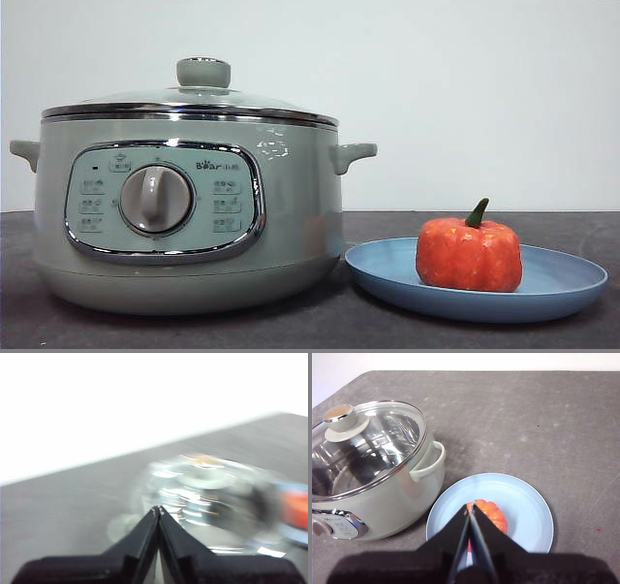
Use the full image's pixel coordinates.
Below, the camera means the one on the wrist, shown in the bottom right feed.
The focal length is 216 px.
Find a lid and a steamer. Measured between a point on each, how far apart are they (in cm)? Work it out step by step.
Lid: at (370, 447), depth ≈ 44.3 cm
Steamer: at (403, 492), depth ≈ 31.9 cm
Offset in the image plane ≈ 13.1 cm
Depth offset = 44.3 - 31.9 = 12.4 cm
Straight-line distance = sqrt(offset in the image plane^2 + depth offset^2) = sqrt(13.1^2 + 12.4^2) = 18.0 cm
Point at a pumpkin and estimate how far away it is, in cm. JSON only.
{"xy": [491, 514], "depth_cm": 31.8}
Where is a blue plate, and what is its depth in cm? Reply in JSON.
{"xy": [524, 506], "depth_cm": 37.5}
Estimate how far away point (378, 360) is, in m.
0.918
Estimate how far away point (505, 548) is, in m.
0.081
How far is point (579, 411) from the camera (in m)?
0.530
